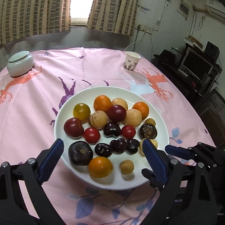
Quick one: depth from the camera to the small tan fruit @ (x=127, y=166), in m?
About 0.172 meters.
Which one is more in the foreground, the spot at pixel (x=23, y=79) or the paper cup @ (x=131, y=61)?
The spot at pixel (x=23, y=79).
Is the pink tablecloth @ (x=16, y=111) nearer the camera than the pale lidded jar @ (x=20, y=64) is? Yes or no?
Yes.
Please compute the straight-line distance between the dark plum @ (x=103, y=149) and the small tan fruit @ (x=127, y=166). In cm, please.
About 5.3 centimeters.
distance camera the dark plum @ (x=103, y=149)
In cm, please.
About 17.5 centimeters.
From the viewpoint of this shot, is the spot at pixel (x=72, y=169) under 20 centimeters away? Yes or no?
Yes.
